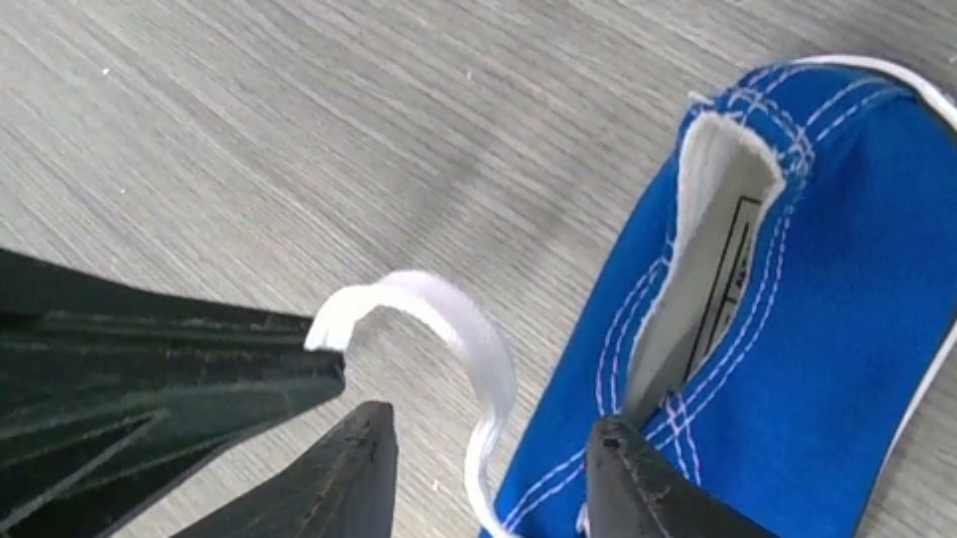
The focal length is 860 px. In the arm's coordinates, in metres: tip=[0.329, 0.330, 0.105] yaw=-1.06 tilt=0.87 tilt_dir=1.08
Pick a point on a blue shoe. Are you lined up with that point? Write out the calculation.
Blue shoe: at (789, 282)
Going straight down, the gripper lands at: (575, 385)
Error right in the image ≈ 0.040 m
Error up in the image ≈ 0.024 m
Image right, in the arm's axes = (cos(yaw), sin(yaw)) = (cos(-1.06), sin(-1.06)) = (0.489, -0.872)
Image up, in the arm's axes = (-sin(yaw), cos(yaw)) = (0.872, 0.489)
Move = error right · image right + error up · image up = 0.040 · (0.489, -0.872) + 0.024 · (0.872, 0.489) = (0.040, -0.023) m
Target = tip + move = (0.329, 0.330) + (0.040, -0.023) = (0.369, 0.307) m
Distance to move = √(0.040² + (-0.023)²) = 0.046 m
Lined up (within 0.02 m)? 0.046 ≥ 0.02, so no
